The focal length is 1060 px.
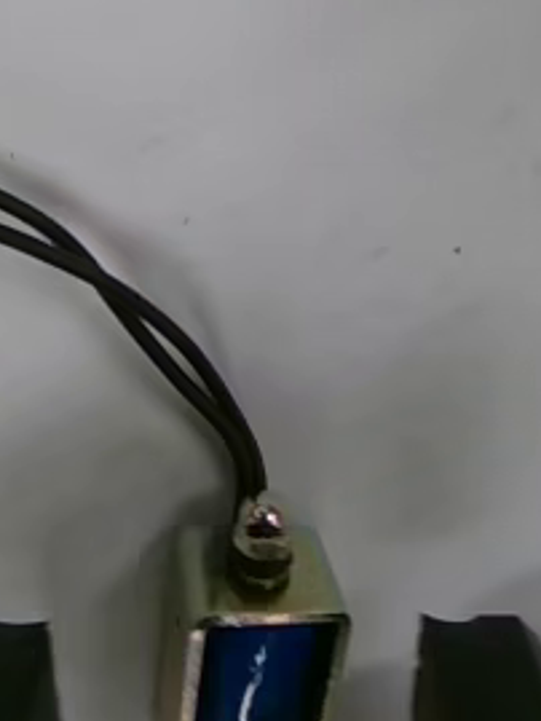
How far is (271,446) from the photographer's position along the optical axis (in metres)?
0.114

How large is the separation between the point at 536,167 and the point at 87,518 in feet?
0.193

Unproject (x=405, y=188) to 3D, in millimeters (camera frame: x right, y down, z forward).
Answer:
(13, -17, 103)

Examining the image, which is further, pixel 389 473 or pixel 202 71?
pixel 389 473

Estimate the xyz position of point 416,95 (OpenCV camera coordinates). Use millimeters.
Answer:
(14, -25, 99)

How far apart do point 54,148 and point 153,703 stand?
0.209ft

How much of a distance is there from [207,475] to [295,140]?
0.037 metres

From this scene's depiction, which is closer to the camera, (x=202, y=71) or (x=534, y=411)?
(x=202, y=71)

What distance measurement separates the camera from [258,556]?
109 mm

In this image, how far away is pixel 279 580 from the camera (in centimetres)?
10.9

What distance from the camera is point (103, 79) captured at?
9.4 centimetres

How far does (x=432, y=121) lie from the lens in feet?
0.329

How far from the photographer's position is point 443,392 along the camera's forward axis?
0.114 m

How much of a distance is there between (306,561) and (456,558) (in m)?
0.020

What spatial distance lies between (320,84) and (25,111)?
0.091 ft

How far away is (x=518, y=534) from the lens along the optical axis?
0.123 m

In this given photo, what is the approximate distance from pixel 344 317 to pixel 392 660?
43 millimetres

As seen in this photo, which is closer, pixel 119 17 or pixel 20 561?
pixel 119 17

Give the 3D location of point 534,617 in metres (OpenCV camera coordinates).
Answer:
(0.030, 0.029, 0.128)

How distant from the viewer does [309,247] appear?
0.104 meters

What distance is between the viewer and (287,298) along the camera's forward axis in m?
0.107
